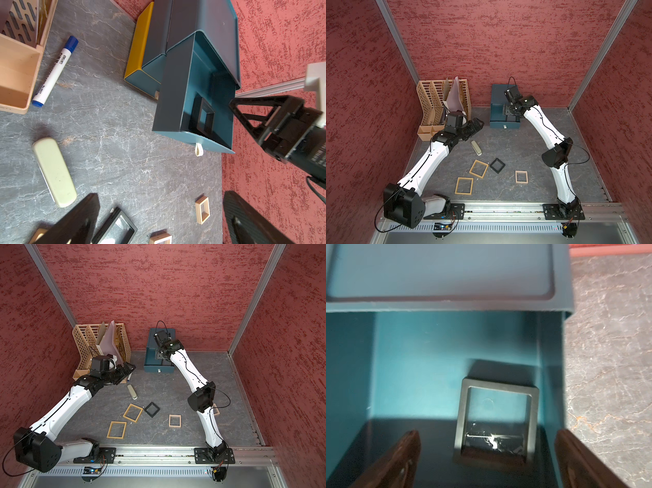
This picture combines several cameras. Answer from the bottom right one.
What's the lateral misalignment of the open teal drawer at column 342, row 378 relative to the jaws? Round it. 0.12 m left
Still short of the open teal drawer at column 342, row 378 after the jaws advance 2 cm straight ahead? yes
